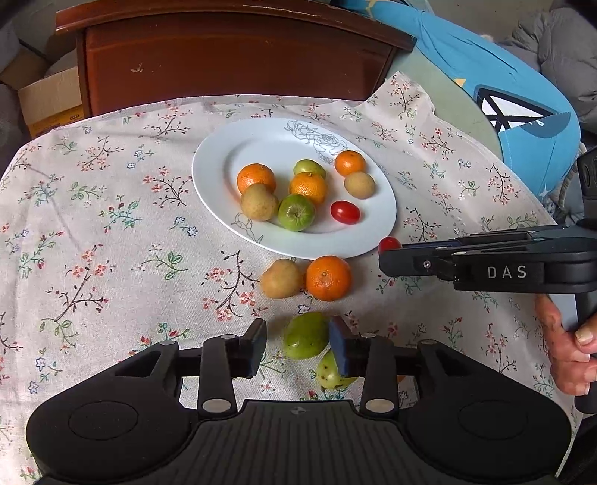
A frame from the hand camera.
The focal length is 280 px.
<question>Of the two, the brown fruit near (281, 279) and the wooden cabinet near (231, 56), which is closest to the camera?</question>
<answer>the brown fruit</answer>
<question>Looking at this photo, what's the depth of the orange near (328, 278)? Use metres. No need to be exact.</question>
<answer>0.18 metres</answer>
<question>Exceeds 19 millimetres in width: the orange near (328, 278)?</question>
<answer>yes</answer>
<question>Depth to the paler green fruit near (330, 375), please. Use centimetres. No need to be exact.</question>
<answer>16 centimetres</answer>
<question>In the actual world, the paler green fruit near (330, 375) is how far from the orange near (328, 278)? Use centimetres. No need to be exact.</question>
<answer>6 centimetres</answer>
